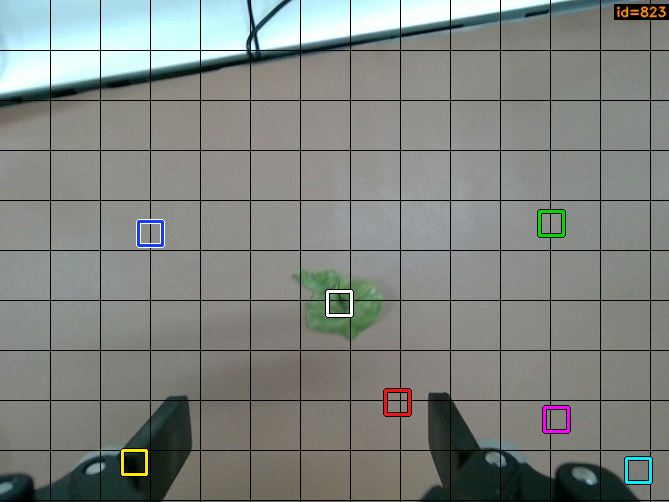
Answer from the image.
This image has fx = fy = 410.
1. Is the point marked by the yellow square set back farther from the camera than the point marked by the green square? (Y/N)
N.
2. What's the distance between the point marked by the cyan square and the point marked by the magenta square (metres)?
Around 0.131 m.
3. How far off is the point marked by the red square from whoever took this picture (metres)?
Maybe 0.591 m.
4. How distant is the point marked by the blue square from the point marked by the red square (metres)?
roughly 0.449 m
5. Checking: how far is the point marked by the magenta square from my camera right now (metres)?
It's 0.580 m away.
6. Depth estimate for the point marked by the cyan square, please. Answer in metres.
Close to 0.574 m.
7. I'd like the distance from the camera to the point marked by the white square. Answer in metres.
I'd say 0.597 m.
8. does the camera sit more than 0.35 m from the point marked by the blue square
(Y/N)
Y.
